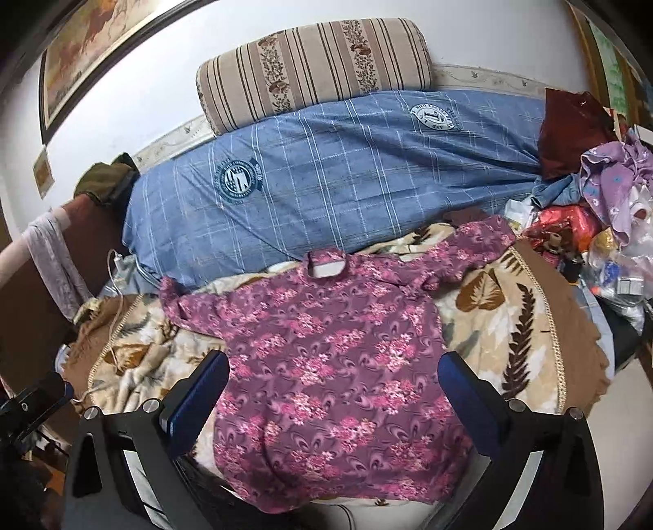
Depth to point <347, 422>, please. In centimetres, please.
Approximately 32.0 centimetres.
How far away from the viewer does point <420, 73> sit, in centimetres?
Looks like 55.5 centimetres.
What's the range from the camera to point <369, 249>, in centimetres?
Close to 65.0 centimetres.
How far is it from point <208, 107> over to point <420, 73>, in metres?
My estimate is 0.689 metres.
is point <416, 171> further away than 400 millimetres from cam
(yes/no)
Yes
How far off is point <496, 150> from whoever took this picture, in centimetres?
I'd say 53.9 centimetres.
